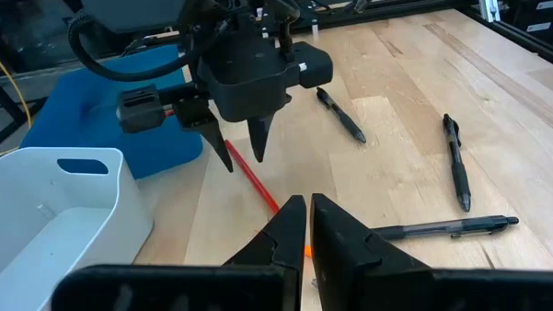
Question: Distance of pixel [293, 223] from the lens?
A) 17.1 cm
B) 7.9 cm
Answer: B)

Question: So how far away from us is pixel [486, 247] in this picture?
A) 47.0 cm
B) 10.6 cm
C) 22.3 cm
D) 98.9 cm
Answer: C)

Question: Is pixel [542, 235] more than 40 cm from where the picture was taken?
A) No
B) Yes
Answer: A)

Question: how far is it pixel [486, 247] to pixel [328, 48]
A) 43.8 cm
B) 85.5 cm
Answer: A)

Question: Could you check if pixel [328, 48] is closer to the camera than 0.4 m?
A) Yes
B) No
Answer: B)

